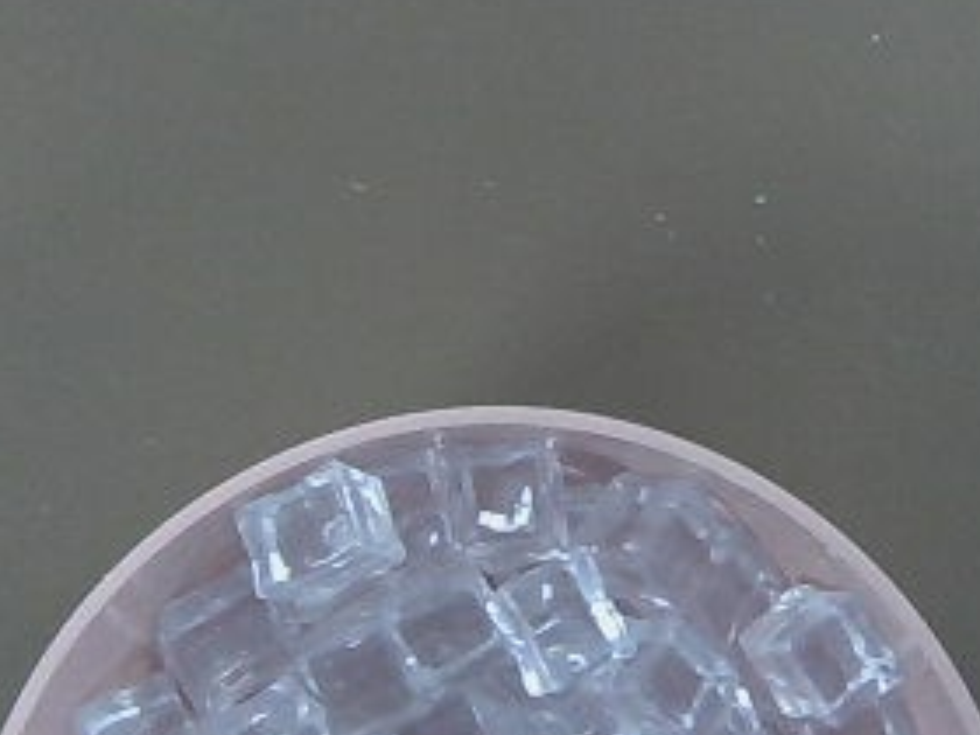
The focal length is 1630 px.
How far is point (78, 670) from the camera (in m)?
0.309
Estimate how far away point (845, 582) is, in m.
0.313
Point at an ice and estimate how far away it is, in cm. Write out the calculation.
Position in the image: (817, 645)
Opposite edges: (784, 596), (851, 707)
Span in the image = sqrt((851 - 784)**2 + (707 - 596)**2) = 130 px
Physical span ~ 2.6 cm
Distance = focal length * physical span / span in the image = 1630 * 2.6 / 130 = 32.6 cm
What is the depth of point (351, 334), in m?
0.400
